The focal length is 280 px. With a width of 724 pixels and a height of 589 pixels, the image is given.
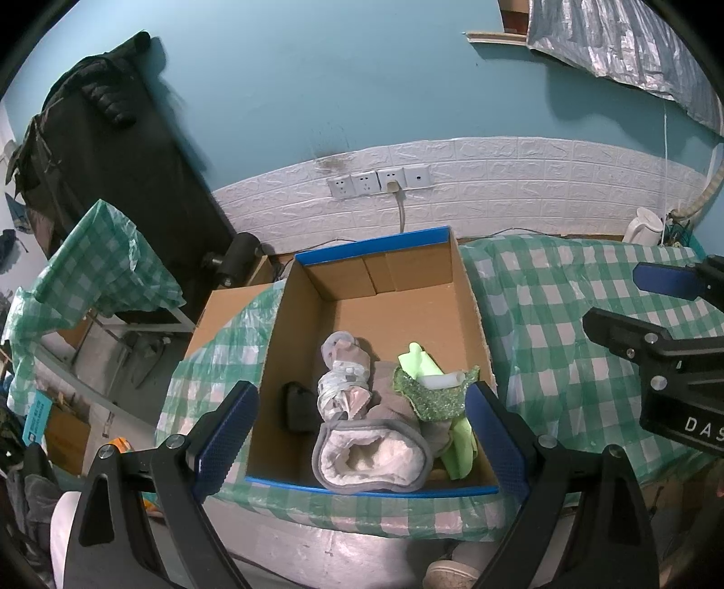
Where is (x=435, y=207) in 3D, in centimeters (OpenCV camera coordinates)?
(25.5, -32.9, 86.5)

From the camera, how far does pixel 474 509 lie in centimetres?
21.8

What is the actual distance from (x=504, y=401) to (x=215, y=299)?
566 mm

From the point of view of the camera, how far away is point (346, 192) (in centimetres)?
88.0

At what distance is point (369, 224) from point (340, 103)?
453 mm

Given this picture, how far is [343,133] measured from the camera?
709mm

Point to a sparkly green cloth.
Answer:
(430,394)

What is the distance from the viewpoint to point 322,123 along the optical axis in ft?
2.261

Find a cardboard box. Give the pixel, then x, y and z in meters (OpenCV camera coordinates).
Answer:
(393,317), at (0.050, 0.018, 0.411)

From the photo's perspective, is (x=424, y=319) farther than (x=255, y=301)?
No

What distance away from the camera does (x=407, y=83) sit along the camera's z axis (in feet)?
1.808

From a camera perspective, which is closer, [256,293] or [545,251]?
[545,251]

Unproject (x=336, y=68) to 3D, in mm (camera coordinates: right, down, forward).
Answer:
(-62, -632, 539)

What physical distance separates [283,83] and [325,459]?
2.852ft

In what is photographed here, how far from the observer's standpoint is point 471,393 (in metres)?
0.103

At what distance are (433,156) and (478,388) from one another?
2.635ft

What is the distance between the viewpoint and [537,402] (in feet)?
0.862

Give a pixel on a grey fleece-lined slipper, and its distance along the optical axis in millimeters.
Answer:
(371, 458), 222 millimeters

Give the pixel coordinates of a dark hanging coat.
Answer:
(104, 123)

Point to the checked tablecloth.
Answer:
(565,363)

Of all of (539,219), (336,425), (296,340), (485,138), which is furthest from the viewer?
(539,219)

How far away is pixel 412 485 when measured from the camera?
178mm
